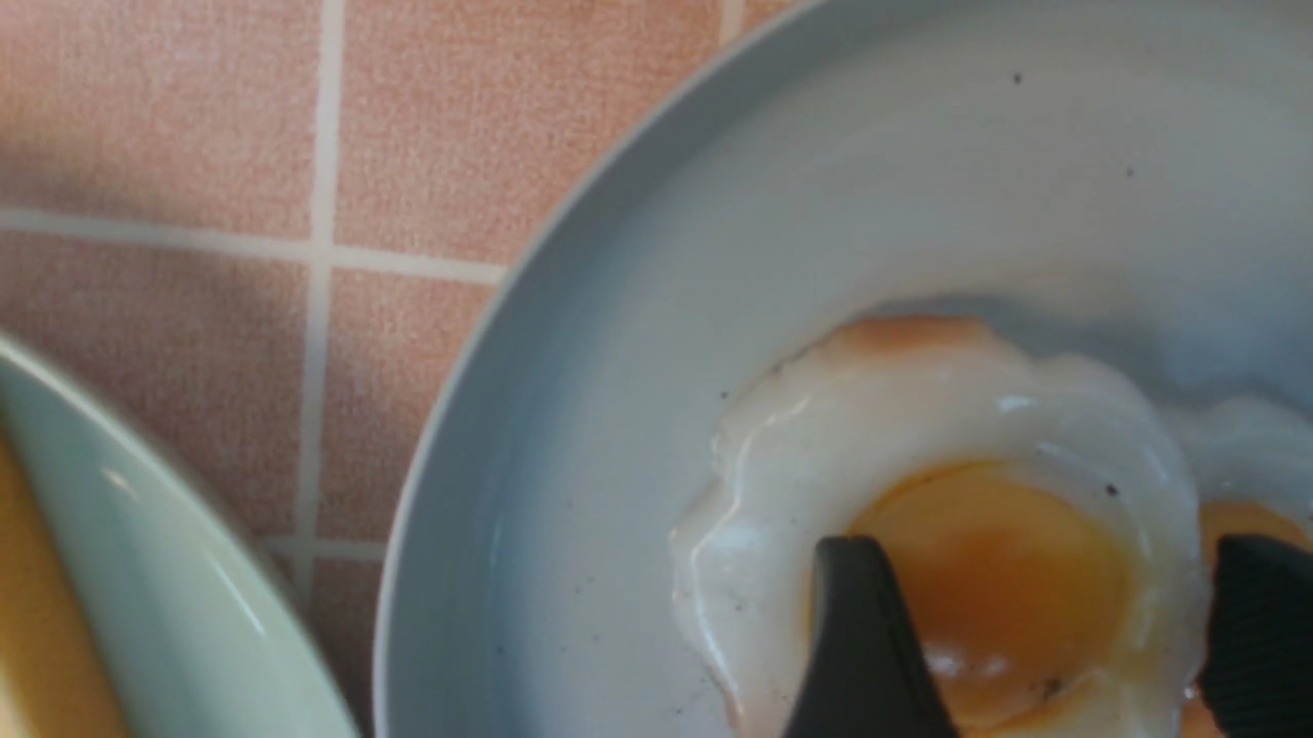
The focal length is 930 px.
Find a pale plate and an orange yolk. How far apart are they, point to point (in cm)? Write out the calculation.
Pale plate: pixel (202, 639), depth ≈ 12.3 cm
Orange yolk: pixel (1009, 567), depth ≈ 12.0 cm
Difference across the image ≈ 10.6 cm
Depth difference = 12.3 − 12.0 = 0.3 cm
Total distance = √(difference across the image² + depth difference²) = √(10.6² + 0.3²) = 10.6 cm
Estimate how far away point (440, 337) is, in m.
0.124
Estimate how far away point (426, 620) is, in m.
0.116
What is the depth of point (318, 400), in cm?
12.4
